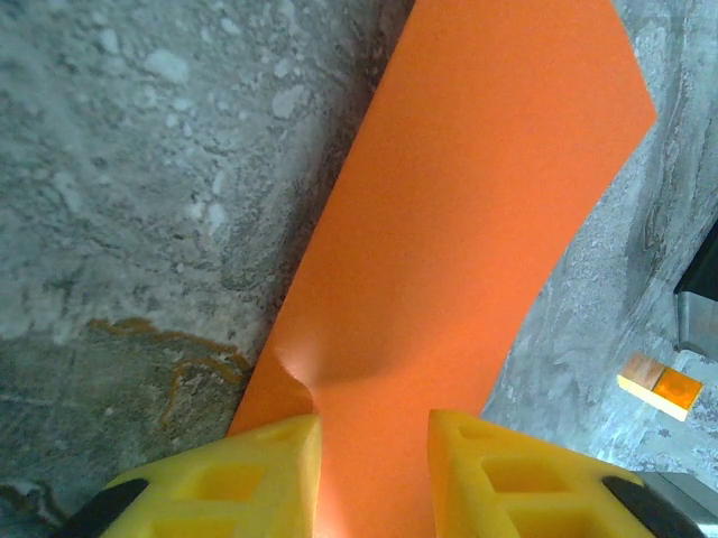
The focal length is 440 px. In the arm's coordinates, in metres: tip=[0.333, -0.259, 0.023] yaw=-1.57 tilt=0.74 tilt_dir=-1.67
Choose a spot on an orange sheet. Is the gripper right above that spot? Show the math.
Orange sheet: at (509, 111)
Where the gripper would land: (347, 414)
Offset right in the picture ≈ 0.045 m
Offset up in the picture ≈ 0.059 m
Picture right, in the arm's axes = (cos(yaw), sin(yaw)) = (cos(-1.57), sin(-1.57)) = (0.001, -1.000)
Picture up, in the arm's axes = (-sin(yaw), cos(yaw)) = (1.000, 0.001)
Move = offset right * picture right + offset up * picture up = 0.045 * (0.001, -1.000) + 0.059 * (1.000, 0.001) = (0.059, -0.045) m
Target = tip + move = (0.333, -0.259) + (0.059, -0.045) = (0.392, -0.304) m
Length of the move = sqrt(0.059^2 + (-0.045)^2) = 0.074 m
Lined up (within 0.02 m)? 0.074 >= 0.02, so no
